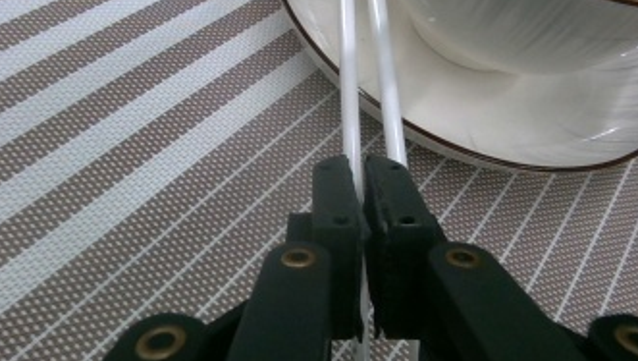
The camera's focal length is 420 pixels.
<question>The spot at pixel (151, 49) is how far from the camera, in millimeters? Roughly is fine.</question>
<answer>The image puts the spot at pixel (151, 49) at a depth of 159 mm.</answer>
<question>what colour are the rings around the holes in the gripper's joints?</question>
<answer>brass or gold</answer>
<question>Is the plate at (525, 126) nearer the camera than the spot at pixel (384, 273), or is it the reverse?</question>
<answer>Between the spot at pixel (384, 273) and the plate at (525, 126), the nearer to the camera turns out to be the spot at pixel (384, 273).</answer>
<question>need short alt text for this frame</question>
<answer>A black gripper with two thin white rods reaches toward crockery on a striped woven surface.</answer>
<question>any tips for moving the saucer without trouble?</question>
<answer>Keep it level and move it slowly, since there's a cup or bowl sitting on it.</answer>
